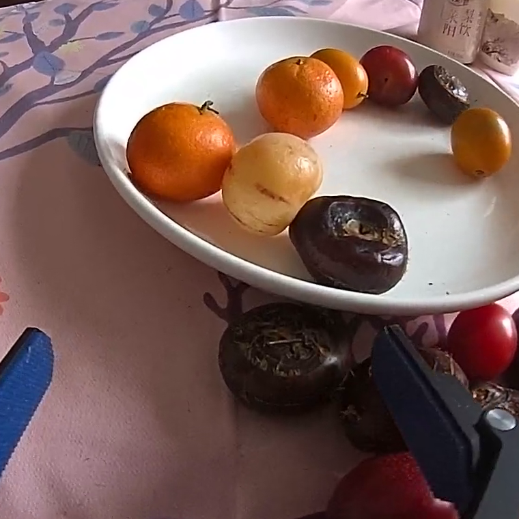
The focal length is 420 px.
Q: If the image were mistakenly rotated a full 360 degrees, which side of centre would the mandarin at [180, 147] land on, right or left?
A: left
Q: To grab the mandarin at [180, 147] from the side while staying clear of the wrinkled dark purple fruit at [286, 357], approach from its right or left side, camera's view?
A: left
Q: If the photo is trimmed a little at a time from the top, which of the wrinkled dark purple fruit at [286, 357] or the pale yellow fruit at [271, 175] gets cut off first?
A: the pale yellow fruit
Q: Moving your eyes downward from the top of the picture, which do you hit first: the pale yellow fruit at [271, 175] or the wrinkled dark purple fruit at [286, 357]?
A: the pale yellow fruit
